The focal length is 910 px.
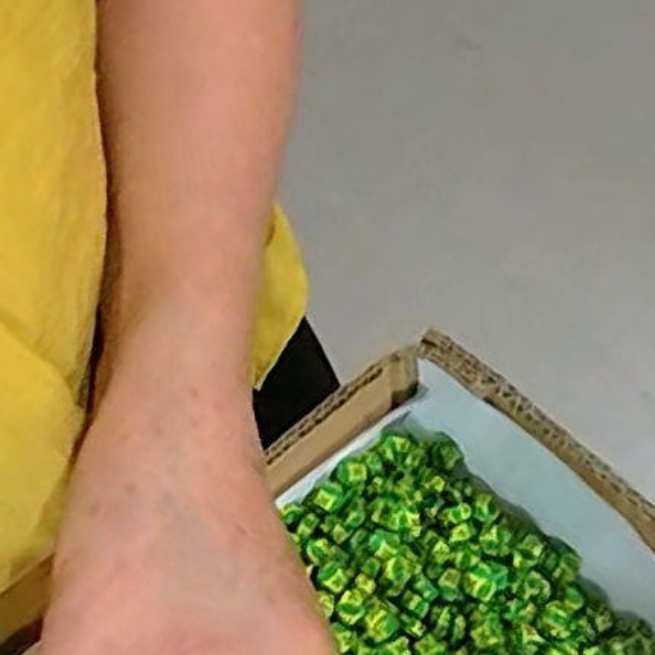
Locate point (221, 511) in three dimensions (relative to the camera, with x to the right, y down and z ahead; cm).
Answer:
(-2.4, 4.2, 20.5)

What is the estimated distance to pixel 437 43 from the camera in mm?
924

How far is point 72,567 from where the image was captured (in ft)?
0.645

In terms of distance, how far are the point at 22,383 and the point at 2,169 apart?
47 millimetres

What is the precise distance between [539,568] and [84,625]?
193 millimetres

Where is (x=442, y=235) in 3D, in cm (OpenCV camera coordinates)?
(12.3, -9.6, 98.1)

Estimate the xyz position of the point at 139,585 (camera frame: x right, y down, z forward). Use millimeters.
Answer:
(-41, 57, 195)

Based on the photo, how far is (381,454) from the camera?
362mm

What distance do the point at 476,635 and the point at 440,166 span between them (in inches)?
27.48

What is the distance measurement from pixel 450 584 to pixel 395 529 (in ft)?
0.096

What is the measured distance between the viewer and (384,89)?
3.140 ft

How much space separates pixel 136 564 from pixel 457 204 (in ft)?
2.642

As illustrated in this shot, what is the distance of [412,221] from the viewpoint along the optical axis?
0.996 metres

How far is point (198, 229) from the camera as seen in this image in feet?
0.827

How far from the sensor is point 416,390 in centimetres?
36.0

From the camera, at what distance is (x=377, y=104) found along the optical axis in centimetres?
96.6

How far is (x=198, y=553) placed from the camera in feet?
0.649
